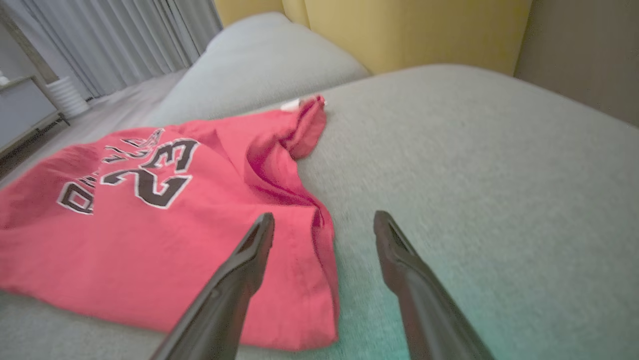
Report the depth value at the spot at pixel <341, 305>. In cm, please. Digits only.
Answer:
13.4
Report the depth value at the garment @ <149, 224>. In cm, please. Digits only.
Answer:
19.1
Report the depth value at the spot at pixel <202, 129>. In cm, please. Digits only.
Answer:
28.0
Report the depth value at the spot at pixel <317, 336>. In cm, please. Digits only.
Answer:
11.5
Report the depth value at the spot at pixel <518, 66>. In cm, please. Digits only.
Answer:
54.1
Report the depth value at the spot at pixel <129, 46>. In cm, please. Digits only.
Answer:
280.6
